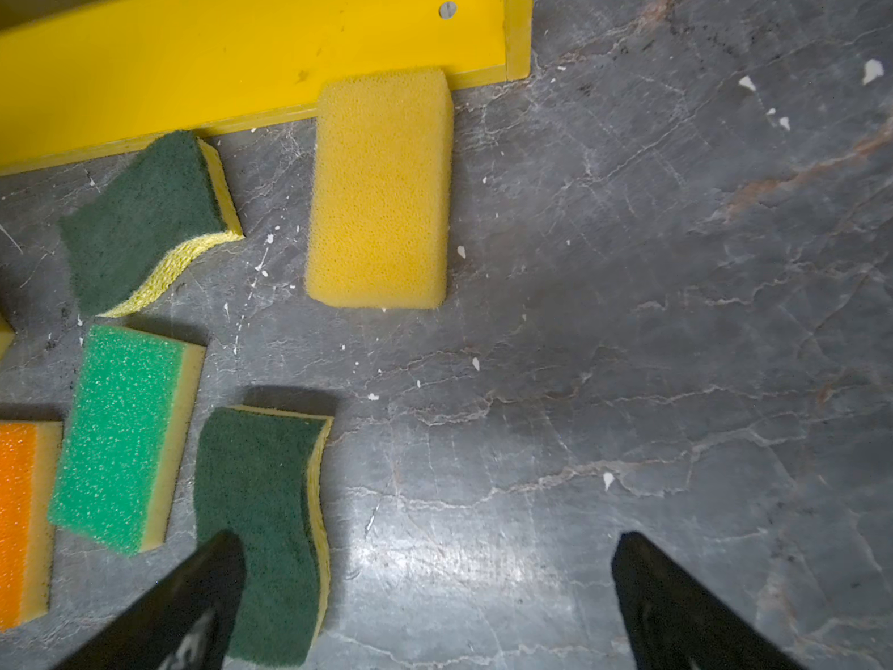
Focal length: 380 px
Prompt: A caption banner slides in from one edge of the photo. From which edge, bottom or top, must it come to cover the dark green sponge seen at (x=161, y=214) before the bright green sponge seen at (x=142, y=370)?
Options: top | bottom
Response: top

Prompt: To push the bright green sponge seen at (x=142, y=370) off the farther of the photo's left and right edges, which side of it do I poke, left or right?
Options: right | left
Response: left

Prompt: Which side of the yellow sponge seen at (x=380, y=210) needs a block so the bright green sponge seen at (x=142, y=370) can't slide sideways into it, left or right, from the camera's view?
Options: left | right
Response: left

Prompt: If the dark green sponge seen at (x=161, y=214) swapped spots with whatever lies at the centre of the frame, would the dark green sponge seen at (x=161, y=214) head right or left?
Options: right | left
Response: right

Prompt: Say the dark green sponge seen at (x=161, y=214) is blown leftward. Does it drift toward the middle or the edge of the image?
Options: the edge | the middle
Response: the edge

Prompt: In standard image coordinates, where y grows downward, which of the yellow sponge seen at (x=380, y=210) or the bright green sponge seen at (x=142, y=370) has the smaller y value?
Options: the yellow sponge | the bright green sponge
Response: the yellow sponge

